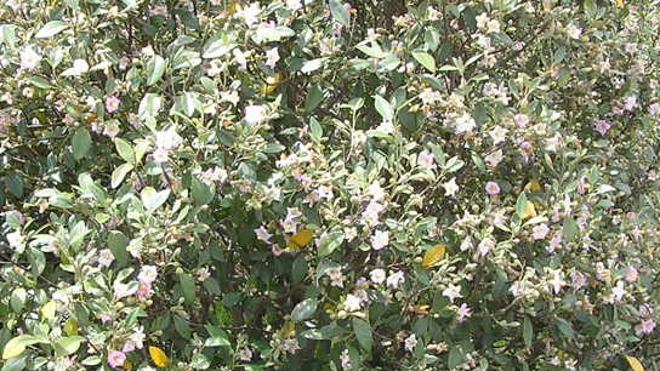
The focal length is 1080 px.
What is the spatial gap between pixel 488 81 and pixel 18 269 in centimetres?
116

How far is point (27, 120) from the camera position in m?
2.51

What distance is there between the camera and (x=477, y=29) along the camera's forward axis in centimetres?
251

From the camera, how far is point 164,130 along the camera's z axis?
2.28 meters

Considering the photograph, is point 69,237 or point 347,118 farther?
point 347,118

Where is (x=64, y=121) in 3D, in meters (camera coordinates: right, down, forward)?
(-0.60, -0.14, 2.42)

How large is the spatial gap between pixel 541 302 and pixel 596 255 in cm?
27

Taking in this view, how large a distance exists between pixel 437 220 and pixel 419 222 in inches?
4.2

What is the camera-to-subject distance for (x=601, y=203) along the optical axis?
2592 millimetres

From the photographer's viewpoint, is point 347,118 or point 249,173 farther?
point 347,118

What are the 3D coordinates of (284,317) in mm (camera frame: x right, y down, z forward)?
(-105, 303, 2485)

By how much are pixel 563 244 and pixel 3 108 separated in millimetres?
1329

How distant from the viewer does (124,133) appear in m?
2.48

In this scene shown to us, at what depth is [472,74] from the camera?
2602 mm

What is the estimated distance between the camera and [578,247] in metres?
2.55

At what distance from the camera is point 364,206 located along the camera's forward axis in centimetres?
218

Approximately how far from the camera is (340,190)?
221 centimetres

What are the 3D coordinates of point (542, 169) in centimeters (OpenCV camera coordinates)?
(51, -4, 262)

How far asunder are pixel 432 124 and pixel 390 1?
0.40 m

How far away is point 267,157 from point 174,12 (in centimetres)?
49

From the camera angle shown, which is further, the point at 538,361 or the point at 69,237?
the point at 538,361
